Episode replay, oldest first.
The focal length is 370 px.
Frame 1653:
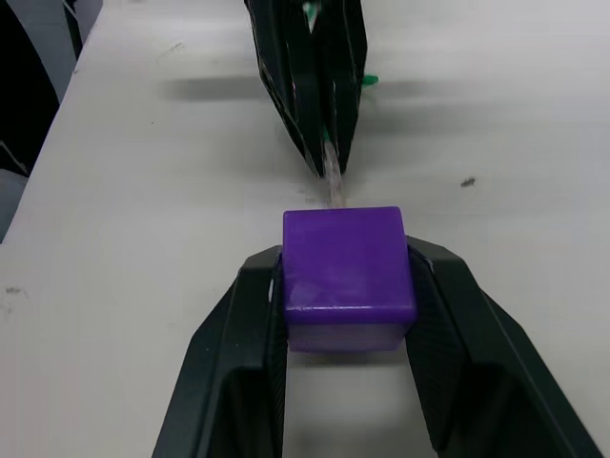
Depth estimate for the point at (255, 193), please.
0.126 m
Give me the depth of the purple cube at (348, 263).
0.082 m
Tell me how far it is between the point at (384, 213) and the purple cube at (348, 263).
0.016 m
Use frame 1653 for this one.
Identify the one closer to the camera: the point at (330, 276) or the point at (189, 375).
The point at (189, 375)
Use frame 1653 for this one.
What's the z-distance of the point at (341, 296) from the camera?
0.078 m
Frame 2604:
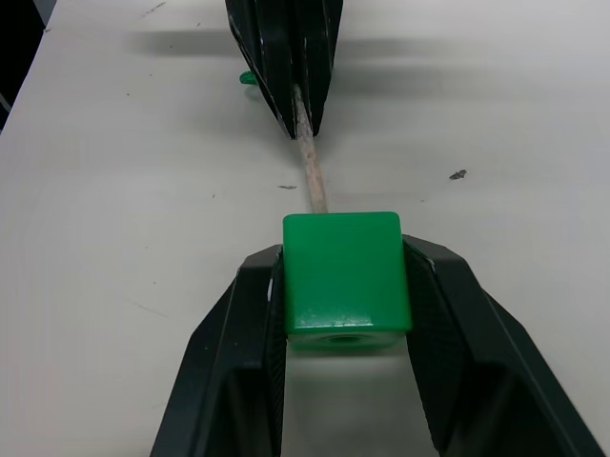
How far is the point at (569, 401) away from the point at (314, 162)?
0.080 m
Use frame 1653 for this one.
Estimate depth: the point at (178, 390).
0.058 m
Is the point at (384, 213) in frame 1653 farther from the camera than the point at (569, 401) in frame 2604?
Yes
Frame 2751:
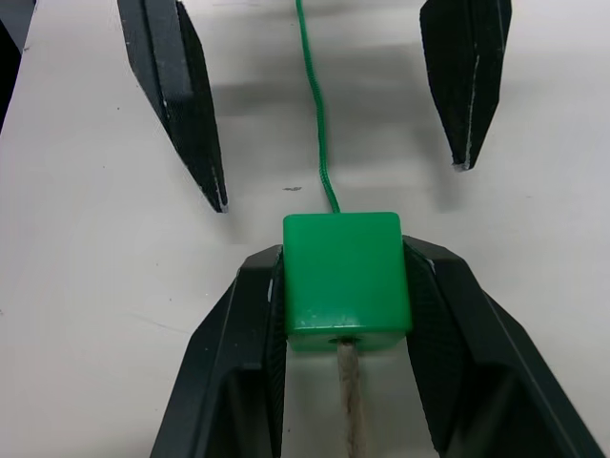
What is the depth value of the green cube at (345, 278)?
0.083 m
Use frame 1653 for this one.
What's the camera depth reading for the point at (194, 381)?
0.059 m
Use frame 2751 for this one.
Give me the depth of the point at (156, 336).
0.099 m
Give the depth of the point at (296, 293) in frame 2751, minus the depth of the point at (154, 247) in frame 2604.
-0.029 m
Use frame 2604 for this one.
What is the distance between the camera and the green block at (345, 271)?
0.082 m
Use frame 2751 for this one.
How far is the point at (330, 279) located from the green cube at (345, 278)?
0.003 m
